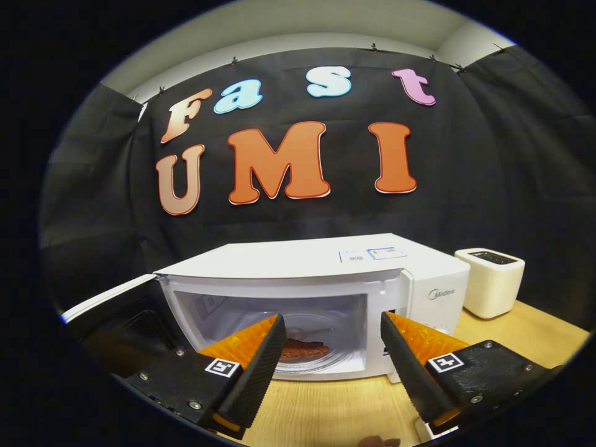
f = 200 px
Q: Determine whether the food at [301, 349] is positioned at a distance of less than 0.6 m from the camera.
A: yes
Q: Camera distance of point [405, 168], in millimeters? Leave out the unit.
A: 593
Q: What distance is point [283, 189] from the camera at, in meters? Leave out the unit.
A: 0.655
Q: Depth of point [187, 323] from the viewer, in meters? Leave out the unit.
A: 0.245
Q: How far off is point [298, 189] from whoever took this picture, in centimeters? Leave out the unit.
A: 64.5
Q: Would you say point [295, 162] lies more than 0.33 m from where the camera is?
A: yes
